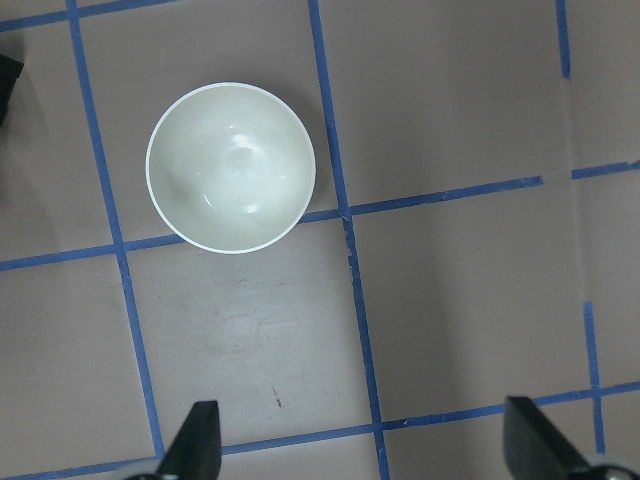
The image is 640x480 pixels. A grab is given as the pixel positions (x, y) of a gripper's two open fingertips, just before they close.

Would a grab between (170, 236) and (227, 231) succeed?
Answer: No

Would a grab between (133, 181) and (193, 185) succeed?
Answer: Yes

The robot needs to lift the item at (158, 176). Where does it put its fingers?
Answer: [[244, 144], [260, 81]]

